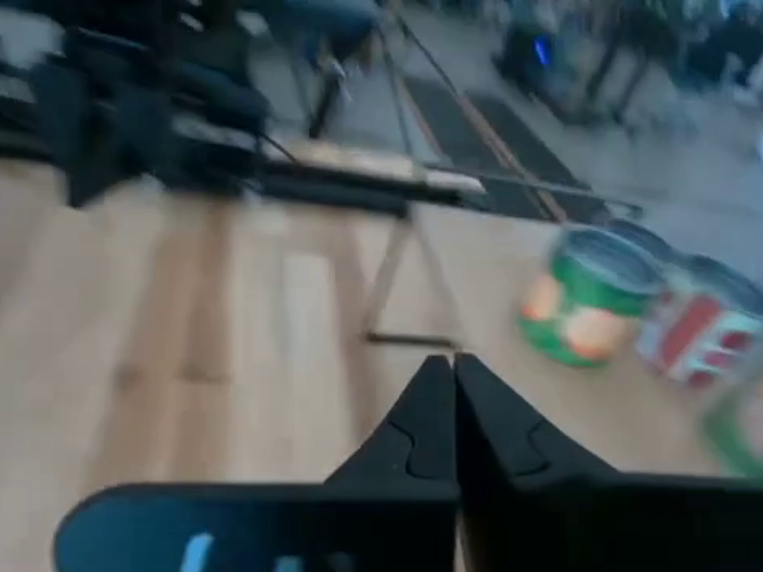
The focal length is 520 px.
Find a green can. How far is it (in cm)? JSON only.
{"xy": [590, 294], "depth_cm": 27.2}
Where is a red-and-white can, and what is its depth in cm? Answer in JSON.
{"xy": [712, 313], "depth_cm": 28.5}
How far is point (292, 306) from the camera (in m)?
0.490
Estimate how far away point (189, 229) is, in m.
0.538
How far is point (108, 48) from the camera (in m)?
0.297
